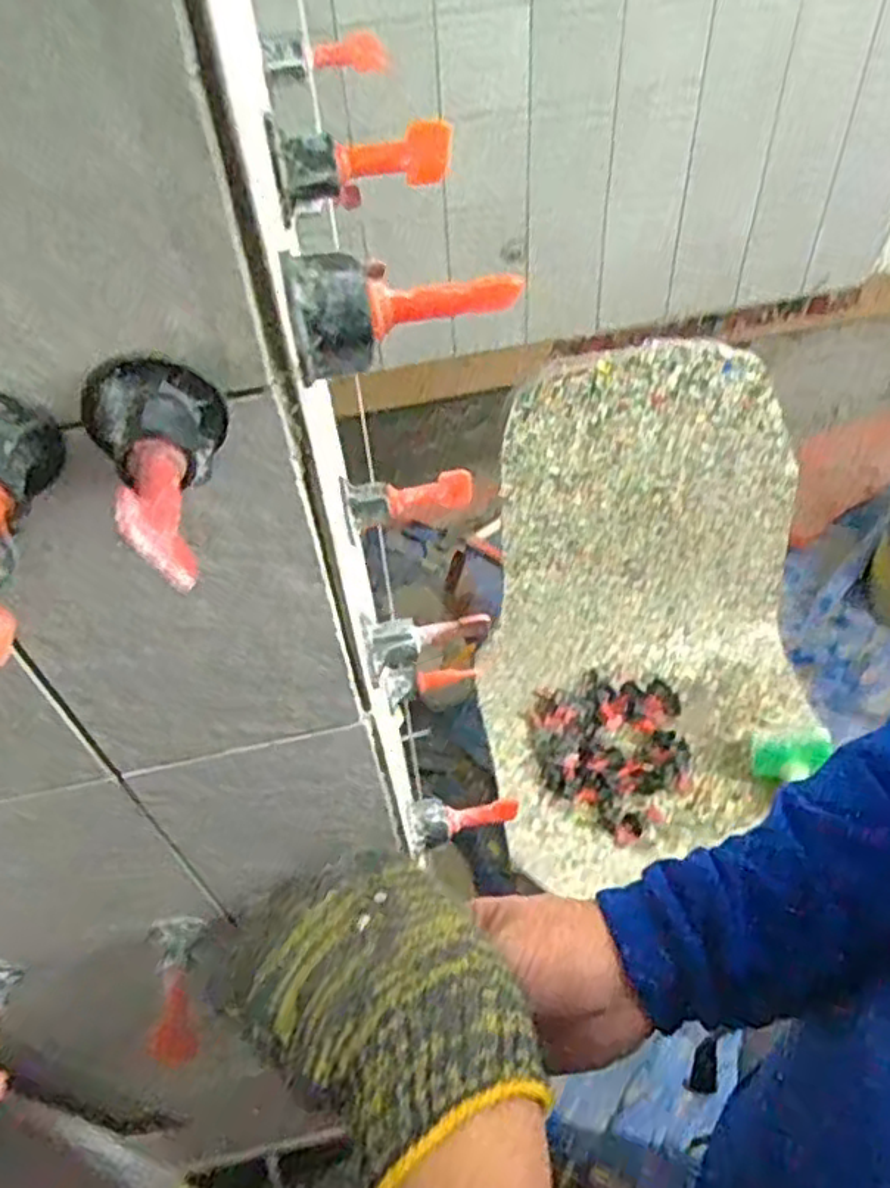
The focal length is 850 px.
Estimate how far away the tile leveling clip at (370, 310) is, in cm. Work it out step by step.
Endpoints: (292, 327), (525, 281)
Actual size ≈ 6.0 cm
Apparent size = √((525 - 292)² + (327 - 281)²) = 237 px
Depth = focal length × actual size / apparent size = 850 × 6.0 / 237 = 21.5 cm
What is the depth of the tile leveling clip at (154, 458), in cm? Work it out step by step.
Endpoints: (172, 361), (173, 587)
Actual size ≈ 4.8 cm
Apparent size = √((173 - 172)² + (587 - 361)²) = 226 px
Depth = focal length × actual size / apparent size = 850 × 4.8 / 226 = 18.1 cm
